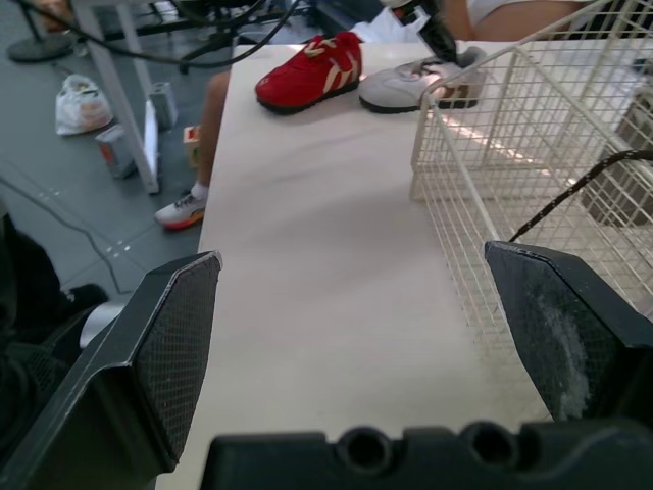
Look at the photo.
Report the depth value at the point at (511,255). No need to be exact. Relative to the camera, the point at (511,255) sits at a depth of 90 mm.
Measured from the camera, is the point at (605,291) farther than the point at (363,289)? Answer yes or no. no
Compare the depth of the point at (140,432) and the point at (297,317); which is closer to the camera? Between the point at (140,432) and the point at (297,317), the one more in the foreground is the point at (140,432).
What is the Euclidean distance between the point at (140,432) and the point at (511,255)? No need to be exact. The point at (140,432) and the point at (511,255) sit about 82 mm from each other.
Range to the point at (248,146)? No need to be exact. The range from the camera to the point at (248,146) is 456 mm.
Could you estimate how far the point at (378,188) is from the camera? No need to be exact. Measured from the camera, the point at (378,188) is 404 mm away.
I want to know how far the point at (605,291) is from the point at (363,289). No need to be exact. Between the point at (605,291) and the point at (363,289), the distance is 250 mm.
